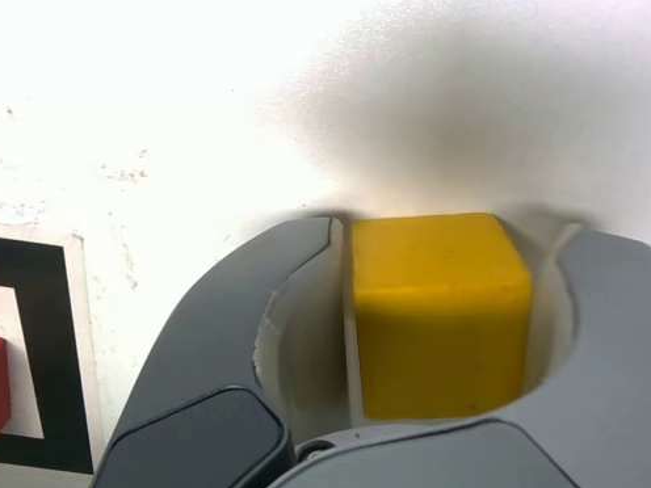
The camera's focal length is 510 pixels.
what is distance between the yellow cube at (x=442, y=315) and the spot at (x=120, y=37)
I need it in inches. Close to 4.1 inches.
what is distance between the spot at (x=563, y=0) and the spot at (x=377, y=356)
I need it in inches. Close to 3.7 inches.
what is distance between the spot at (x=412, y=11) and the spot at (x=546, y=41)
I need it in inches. Close to 1.3 inches.
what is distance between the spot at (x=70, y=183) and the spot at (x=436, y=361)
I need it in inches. Close to 4.5 inches.
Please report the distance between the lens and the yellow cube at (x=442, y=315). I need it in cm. The yellow cube at (x=442, y=315) sits about 11.0 centimetres away.
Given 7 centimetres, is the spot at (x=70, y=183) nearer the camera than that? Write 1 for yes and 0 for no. 0
